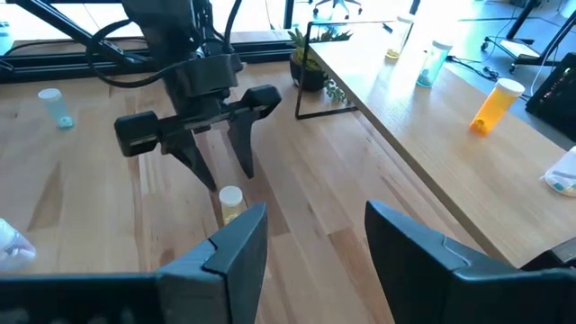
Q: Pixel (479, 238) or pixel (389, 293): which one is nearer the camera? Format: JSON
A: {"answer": "pixel (389, 293)"}
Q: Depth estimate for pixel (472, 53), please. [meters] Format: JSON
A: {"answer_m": 3.023}
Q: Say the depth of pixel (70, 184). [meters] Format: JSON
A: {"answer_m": 0.396}
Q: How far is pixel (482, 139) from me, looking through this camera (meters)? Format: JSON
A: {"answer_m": 0.335}
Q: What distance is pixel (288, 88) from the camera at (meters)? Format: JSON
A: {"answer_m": 0.633}
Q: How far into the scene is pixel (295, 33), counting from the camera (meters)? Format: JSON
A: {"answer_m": 0.616}
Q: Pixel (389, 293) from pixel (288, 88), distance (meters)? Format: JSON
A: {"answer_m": 0.582}
